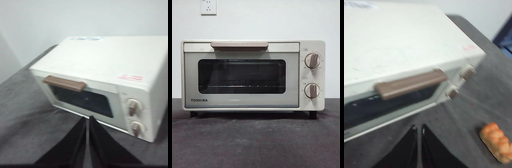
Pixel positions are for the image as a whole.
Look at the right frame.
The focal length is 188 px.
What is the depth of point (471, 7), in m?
1.153
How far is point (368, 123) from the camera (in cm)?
37.1
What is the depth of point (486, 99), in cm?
66.3
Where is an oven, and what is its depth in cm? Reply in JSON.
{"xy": [379, 64], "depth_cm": 28.4}
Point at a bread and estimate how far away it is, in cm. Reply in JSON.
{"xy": [499, 143], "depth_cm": 48.4}
